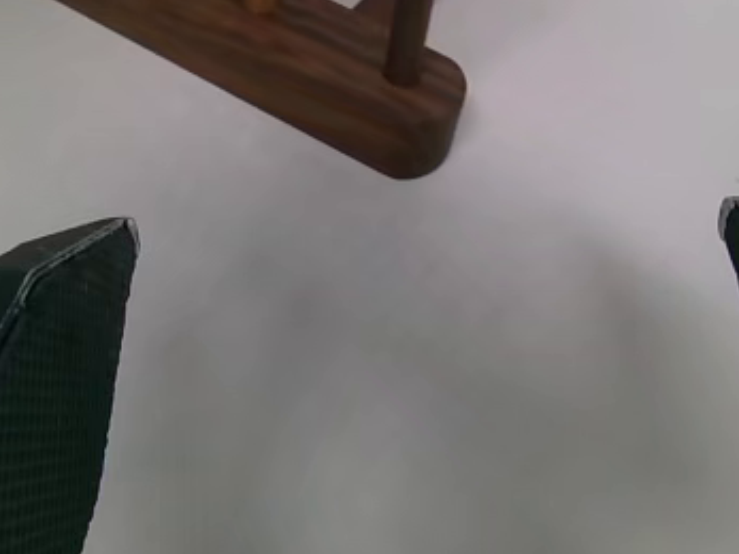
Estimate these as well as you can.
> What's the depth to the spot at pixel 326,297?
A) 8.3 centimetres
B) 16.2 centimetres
B) 16.2 centimetres
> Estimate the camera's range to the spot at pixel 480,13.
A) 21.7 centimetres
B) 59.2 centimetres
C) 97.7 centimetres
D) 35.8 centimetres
A) 21.7 centimetres
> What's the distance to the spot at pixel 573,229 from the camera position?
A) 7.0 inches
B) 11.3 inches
A) 7.0 inches
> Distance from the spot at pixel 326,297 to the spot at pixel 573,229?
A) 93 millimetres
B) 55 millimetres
B) 55 millimetres
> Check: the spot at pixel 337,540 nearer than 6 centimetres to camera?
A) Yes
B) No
B) No
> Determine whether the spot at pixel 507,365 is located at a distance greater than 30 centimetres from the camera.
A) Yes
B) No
B) No
